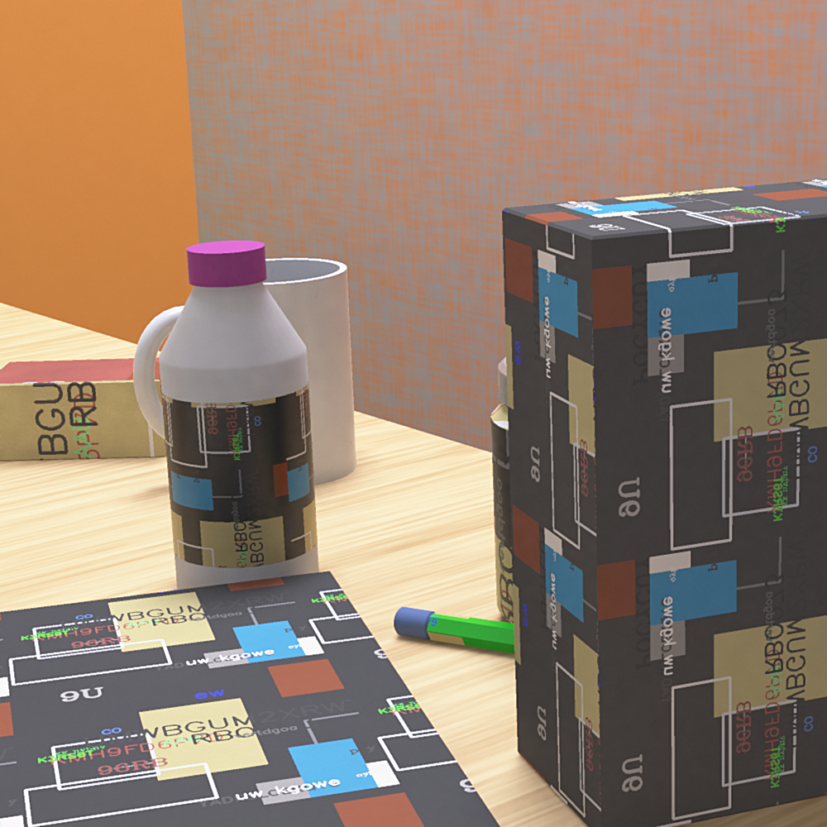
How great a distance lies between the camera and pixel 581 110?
42.96 inches

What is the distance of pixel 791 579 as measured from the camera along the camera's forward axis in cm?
50.2

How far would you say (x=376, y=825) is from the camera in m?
0.496

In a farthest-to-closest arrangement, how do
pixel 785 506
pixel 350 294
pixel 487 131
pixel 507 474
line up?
pixel 350 294 → pixel 487 131 → pixel 507 474 → pixel 785 506

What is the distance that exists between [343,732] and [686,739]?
111 millimetres

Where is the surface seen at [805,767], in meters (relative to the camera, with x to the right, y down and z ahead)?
(0.113, 0.102, 0.518)

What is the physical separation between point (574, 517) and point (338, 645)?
15.9 cm

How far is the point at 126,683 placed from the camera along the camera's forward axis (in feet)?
1.970

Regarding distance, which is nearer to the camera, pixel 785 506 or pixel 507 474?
pixel 785 506

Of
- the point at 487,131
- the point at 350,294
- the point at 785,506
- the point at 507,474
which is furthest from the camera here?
the point at 350,294

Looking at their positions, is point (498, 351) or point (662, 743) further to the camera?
point (498, 351)

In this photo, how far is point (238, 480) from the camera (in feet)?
2.250

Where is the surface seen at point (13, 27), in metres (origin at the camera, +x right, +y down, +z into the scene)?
(-0.665, -0.642, 3.004)

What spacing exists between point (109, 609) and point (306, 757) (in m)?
0.155

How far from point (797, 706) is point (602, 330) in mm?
129

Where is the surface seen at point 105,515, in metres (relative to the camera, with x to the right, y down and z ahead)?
(-0.140, 0.046, 0.818)

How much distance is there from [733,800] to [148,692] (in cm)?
19.6

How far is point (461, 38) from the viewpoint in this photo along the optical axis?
1171mm

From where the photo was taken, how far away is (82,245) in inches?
122.64

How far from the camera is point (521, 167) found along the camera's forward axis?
1.146 metres

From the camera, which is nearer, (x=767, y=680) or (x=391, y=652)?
(x=767, y=680)

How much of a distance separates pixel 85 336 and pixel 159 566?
49.4 cm

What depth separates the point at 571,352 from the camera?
0.481 metres
